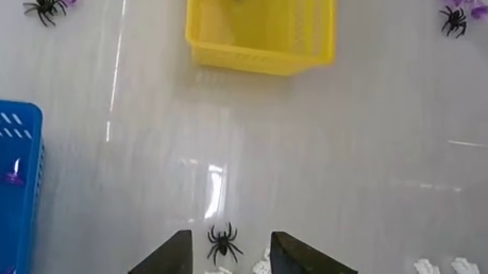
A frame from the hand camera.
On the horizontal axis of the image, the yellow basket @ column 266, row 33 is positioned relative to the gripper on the right.
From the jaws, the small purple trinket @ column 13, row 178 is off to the left as seen in the photo.
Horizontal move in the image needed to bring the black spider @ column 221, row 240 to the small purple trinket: left.
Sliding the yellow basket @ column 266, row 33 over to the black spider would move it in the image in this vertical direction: down.
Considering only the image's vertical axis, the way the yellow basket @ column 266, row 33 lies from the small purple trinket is up.
